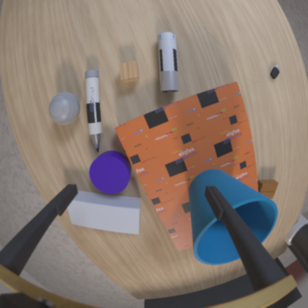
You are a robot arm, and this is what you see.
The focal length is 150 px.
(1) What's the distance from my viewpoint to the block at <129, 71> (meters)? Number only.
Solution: 0.144
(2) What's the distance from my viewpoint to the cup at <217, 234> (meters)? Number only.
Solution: 0.145
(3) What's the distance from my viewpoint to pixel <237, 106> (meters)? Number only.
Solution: 0.151
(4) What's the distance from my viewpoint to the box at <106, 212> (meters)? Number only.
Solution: 0.187
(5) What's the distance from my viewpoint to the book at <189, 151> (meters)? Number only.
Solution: 0.166
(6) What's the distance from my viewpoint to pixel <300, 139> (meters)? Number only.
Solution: 0.185
